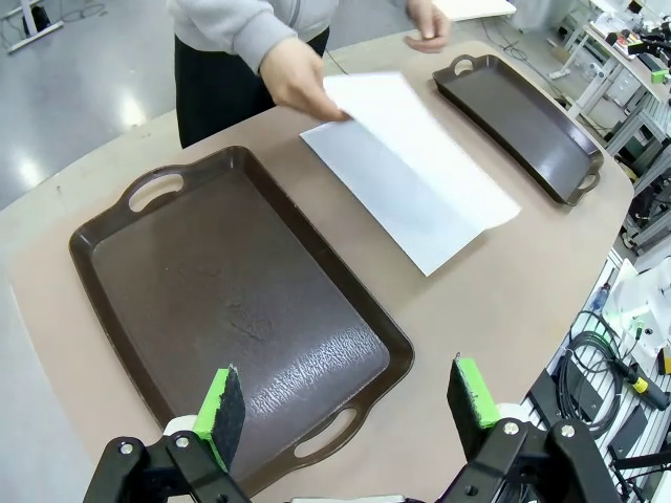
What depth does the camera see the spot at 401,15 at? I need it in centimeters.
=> 263.0 cm
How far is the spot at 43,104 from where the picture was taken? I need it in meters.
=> 1.640 m
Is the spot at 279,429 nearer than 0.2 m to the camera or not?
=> no
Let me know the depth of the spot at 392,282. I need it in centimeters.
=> 49.7 cm
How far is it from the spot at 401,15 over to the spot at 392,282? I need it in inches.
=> 115.6 in
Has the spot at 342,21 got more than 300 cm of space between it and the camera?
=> no
